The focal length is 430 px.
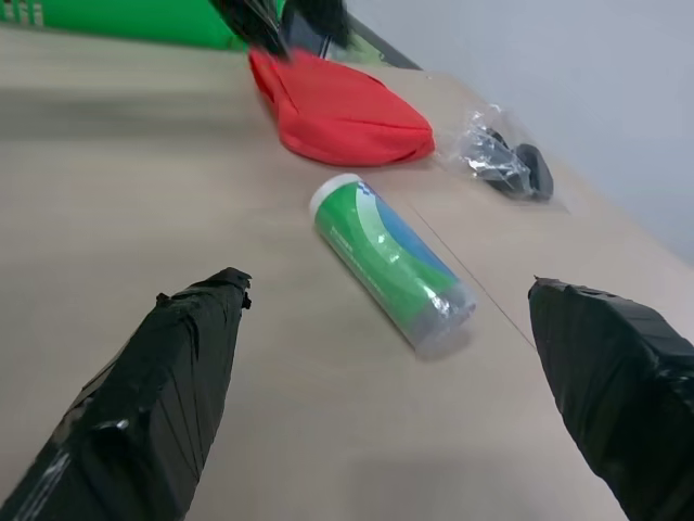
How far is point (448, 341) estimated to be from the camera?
0.29 metres

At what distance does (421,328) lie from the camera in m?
0.28

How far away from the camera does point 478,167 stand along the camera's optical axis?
476 millimetres

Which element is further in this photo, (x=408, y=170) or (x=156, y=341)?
(x=408, y=170)

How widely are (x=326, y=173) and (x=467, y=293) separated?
193 millimetres

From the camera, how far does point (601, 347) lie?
0.07 meters

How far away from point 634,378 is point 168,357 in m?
0.07

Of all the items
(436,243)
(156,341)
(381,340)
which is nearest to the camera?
(156,341)

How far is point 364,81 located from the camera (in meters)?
0.52

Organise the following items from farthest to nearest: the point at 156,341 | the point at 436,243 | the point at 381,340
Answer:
the point at 436,243
the point at 381,340
the point at 156,341

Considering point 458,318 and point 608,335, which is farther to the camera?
point 458,318

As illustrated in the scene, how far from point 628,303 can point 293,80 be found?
0.44m

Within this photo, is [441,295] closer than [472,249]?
Yes

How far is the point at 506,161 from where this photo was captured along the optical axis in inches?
18.56

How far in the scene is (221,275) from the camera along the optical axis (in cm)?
9.8

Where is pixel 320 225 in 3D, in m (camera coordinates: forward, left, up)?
(0.325, 0.016, 0.027)

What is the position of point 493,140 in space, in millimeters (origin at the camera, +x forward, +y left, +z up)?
(472, -169, 133)

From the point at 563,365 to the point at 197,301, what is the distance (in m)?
0.07

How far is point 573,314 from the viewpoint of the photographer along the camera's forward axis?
3.22 inches

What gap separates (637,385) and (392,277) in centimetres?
22.2

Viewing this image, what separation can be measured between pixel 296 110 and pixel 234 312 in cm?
35.3

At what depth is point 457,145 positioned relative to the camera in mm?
485

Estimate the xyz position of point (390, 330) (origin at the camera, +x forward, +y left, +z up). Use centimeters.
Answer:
(28.1, -3.3, -4.6)
